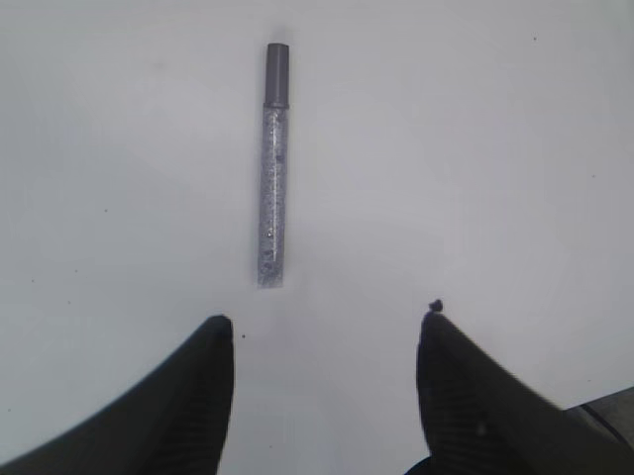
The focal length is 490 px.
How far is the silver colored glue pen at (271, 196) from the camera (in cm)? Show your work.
Physical size ~ 12.9 cm
Opposite edges: (269, 287), (277, 44)
Size in the image = sqrt((277 - 269)**2 + (287 - 44)**2) = 243 px
Distance = focal length * physical size / size in the image = 490 * 12.9 / 243 = 26.0 cm
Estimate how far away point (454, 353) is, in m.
0.096
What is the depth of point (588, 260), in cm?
30.6
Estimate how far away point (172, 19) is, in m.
0.251
